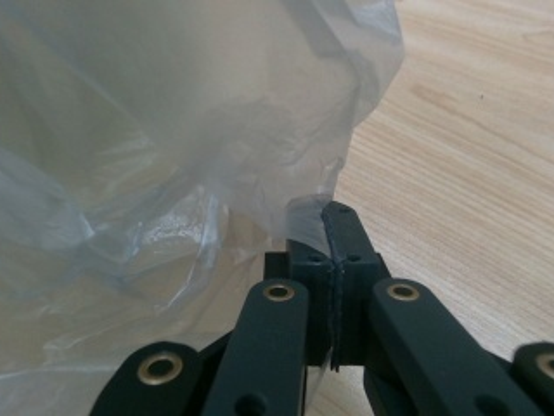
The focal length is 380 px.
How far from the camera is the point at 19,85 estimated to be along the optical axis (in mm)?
176

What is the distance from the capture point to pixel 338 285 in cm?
8.0

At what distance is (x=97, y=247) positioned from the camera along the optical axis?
0.136 m

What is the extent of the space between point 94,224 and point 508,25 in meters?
0.209

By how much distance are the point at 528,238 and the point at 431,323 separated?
9.9 cm

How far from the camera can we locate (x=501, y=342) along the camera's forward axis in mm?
120

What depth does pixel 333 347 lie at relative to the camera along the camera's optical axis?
3.21 inches

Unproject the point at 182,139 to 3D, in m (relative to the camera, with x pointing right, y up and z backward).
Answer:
(-0.040, 0.029, -0.160)

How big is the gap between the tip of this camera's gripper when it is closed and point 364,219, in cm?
4.1

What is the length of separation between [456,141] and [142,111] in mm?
135

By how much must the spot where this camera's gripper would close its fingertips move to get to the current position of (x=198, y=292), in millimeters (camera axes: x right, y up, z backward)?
(-38, -22, -15)

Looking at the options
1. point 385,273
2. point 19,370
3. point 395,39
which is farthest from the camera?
point 395,39

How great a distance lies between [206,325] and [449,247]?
0.296 ft

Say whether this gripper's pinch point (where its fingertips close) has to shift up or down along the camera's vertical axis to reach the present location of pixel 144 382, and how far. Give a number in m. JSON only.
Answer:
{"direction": "down", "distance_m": 0.018}

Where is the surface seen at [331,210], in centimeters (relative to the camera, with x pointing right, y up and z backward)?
(1.5, -0.1, -10.6)

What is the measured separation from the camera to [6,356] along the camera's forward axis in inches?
4.61

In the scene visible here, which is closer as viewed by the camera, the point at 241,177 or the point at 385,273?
the point at 385,273

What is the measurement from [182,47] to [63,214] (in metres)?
0.091

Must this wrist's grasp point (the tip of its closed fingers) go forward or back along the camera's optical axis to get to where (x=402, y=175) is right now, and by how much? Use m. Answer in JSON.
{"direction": "forward", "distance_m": 0.040}

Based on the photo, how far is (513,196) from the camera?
142 millimetres

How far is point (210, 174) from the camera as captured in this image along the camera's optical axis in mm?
148

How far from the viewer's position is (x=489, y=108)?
16.1cm

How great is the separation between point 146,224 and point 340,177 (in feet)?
0.255

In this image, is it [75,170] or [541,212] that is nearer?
[541,212]

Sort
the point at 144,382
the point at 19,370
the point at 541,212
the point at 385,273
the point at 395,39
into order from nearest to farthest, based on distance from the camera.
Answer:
the point at 144,382 < the point at 385,273 < the point at 19,370 < the point at 541,212 < the point at 395,39

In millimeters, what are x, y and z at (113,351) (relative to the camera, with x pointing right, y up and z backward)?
(-50, -44, -116)
